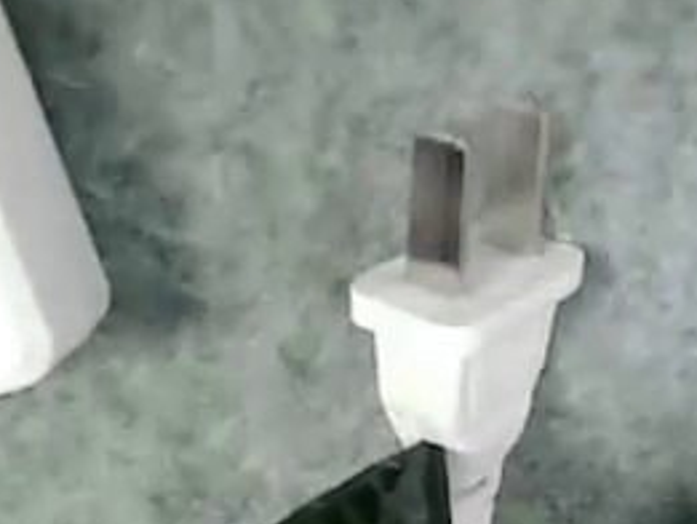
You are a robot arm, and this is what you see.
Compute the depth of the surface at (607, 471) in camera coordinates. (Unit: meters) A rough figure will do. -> 0.14 m
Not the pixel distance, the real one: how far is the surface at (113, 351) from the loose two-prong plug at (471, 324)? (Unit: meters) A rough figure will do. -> 0.04 m
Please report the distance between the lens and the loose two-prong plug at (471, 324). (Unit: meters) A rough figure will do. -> 0.12 m
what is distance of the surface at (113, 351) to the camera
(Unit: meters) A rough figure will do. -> 0.14 m
